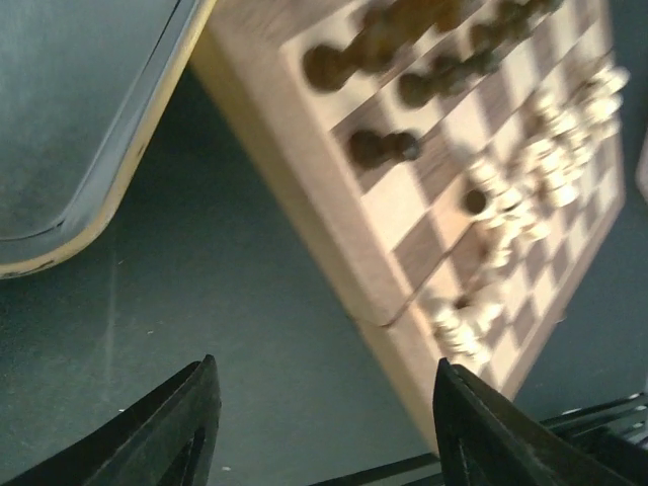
Can you tell how far the spot at pixel (187, 279) is from the camera? Round it. -> about 15 centimetres
Which sits in front relative to the camera, the spot at pixel (422, 284) or the spot at pixel (569, 126)? -> the spot at pixel (422, 284)
Where along the depth axis is the spot at pixel (32, 341), counting from the camera? Round it. -> about 12 centimetres
How far is the spot at pixel (139, 276) from where the picture was taken? Round it. -> about 14 centimetres
